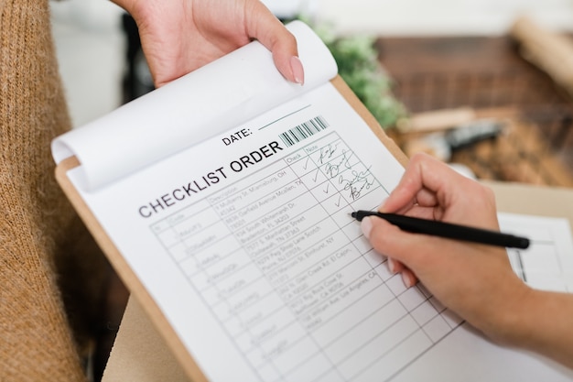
How far should the jaws open to grab the black pen at 448,229? Measure in mm. Answer: 9 mm
What's the camera's distance to the white paper sheet at 192,109? Measure in mm. Answer: 635 mm
Give the true size of the black pen at 448,229 along its longest axis. Measure in mm. Answer: 120 mm
Work out how far the black pen at 448,229 is from the camera's viewpoint. Measure in mm. Answer: 588 mm
Any idea how far the white paper sheet at 192,109 is from the black pen at 448,229? Measure in mm. Answer: 202 mm
